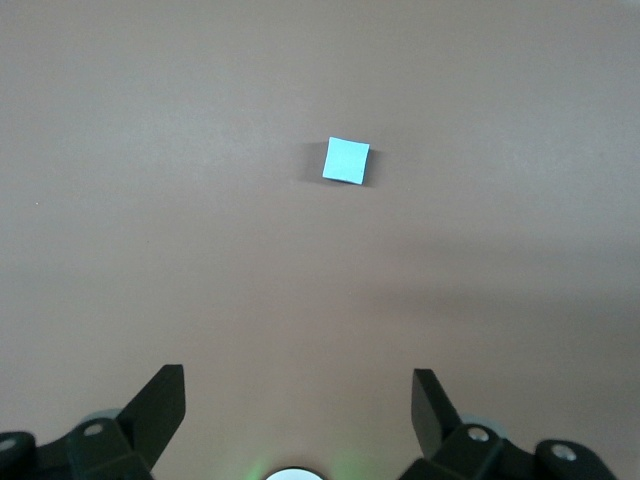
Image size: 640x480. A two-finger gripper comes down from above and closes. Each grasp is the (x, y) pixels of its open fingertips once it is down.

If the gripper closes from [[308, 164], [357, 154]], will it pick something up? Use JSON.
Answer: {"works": false, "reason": "finger_hits_object"}

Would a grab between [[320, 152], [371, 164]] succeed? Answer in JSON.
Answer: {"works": true}

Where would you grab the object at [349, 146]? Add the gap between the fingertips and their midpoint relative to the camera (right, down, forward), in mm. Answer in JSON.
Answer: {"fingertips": [[320, 157], [369, 167]], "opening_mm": 78, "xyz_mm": [34, -126, 598]}

